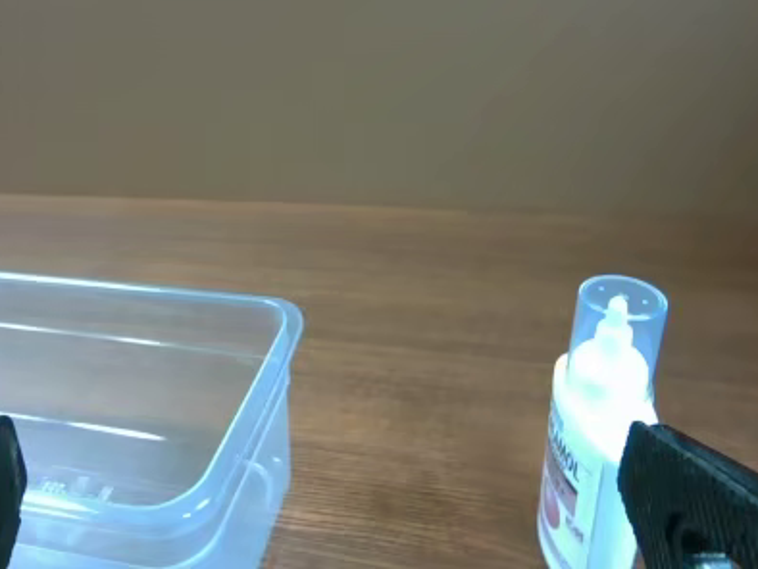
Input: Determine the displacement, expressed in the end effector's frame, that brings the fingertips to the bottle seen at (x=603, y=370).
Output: right by 95 millimeters, down by 71 millimeters and forward by 111 millimeters
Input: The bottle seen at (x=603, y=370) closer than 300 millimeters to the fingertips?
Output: yes
